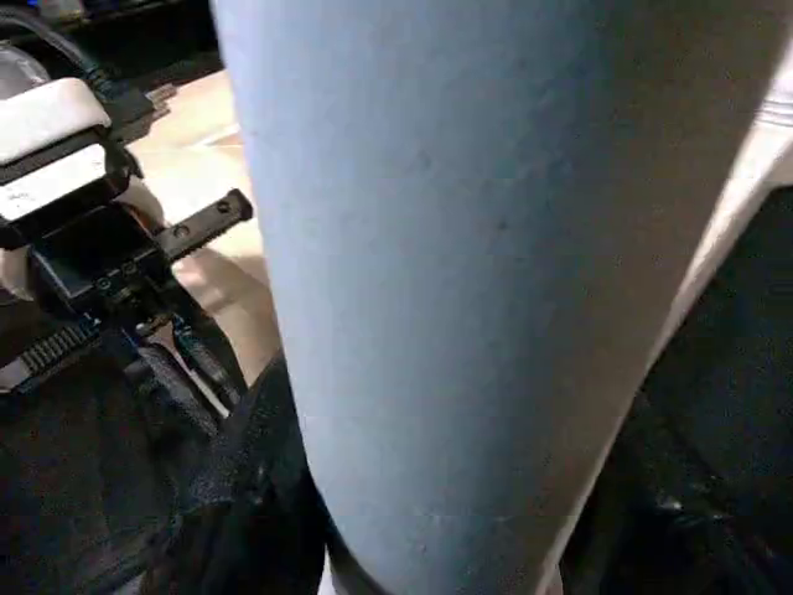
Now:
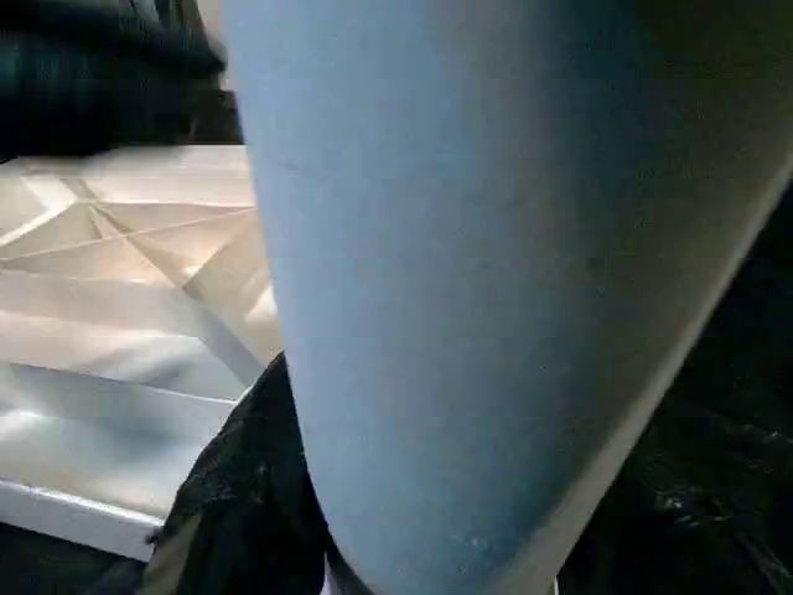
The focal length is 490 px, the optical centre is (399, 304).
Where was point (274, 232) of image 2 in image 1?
moved
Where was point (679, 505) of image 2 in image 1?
on the gripper
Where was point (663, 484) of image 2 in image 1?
on the gripper
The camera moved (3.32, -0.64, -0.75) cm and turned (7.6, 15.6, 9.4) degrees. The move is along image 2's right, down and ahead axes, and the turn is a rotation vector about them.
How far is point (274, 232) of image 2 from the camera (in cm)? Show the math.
In image 1: it moved, so can't triangulate
Depth by eye: about 5.3 cm
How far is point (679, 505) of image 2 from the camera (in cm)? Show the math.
In image 1: it moves with the camera, so can't triangulate
Depth by eye: about 6.4 cm
